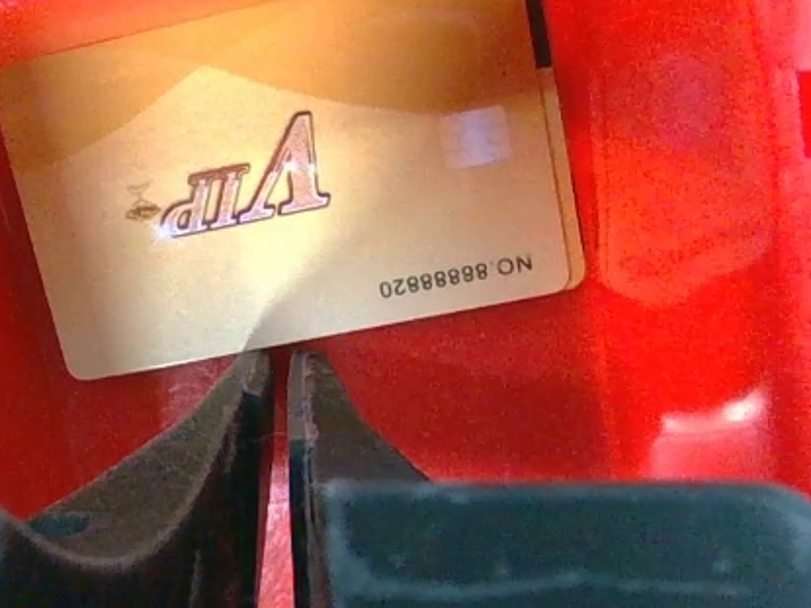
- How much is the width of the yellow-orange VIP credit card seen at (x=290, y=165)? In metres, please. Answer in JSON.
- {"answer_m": 0.056}
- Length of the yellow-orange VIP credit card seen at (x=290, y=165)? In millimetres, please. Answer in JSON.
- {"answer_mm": 92}
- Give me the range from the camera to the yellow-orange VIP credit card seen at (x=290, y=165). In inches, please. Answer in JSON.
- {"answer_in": 5.7}
